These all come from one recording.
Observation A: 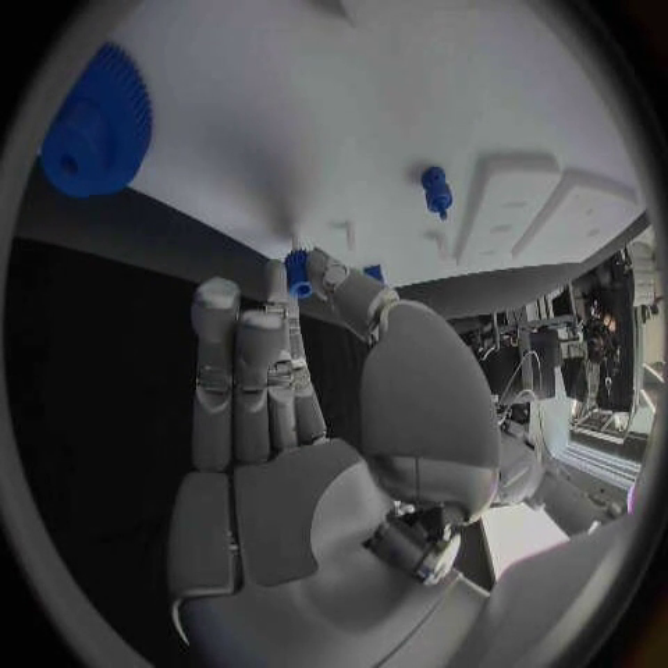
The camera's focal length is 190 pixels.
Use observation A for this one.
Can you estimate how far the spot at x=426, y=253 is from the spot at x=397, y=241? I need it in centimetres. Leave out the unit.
4.1

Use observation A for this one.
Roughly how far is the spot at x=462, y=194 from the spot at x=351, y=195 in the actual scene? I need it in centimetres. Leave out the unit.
7.0

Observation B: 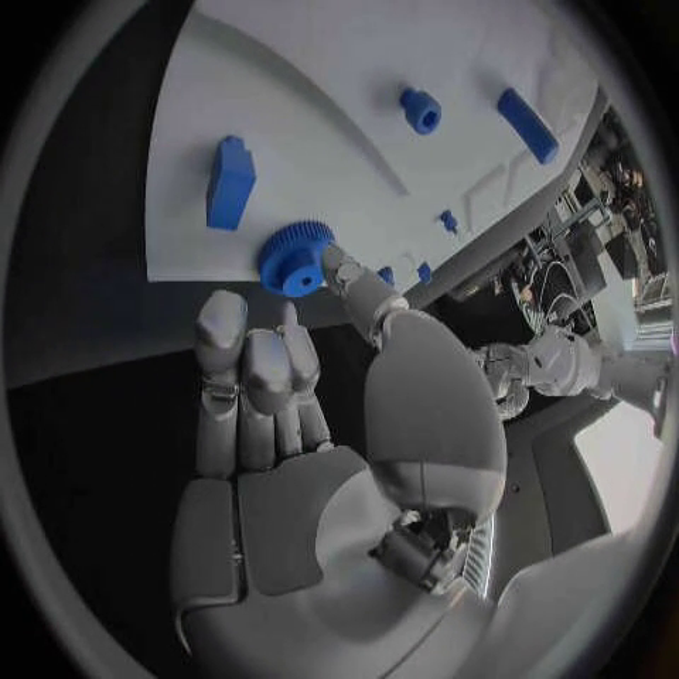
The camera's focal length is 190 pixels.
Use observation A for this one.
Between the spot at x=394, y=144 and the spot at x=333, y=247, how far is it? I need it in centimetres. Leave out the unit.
9.0

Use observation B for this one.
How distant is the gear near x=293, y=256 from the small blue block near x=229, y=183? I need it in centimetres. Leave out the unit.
7.1

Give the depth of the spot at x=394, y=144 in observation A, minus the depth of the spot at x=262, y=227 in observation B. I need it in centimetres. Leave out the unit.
-3.7

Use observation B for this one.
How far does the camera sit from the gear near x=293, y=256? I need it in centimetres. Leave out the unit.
11.8

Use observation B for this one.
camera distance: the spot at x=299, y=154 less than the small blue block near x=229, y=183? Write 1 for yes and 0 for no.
0

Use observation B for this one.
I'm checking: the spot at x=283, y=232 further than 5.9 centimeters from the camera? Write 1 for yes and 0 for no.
1

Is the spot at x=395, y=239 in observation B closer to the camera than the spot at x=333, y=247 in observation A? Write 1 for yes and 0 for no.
0

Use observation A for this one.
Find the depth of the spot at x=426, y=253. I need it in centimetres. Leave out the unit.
16.1

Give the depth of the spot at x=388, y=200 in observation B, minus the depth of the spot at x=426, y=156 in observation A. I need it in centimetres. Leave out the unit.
5.8

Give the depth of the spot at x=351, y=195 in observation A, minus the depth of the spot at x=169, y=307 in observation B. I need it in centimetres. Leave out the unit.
-2.1

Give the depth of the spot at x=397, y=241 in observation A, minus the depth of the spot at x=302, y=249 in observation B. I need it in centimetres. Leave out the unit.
2.5

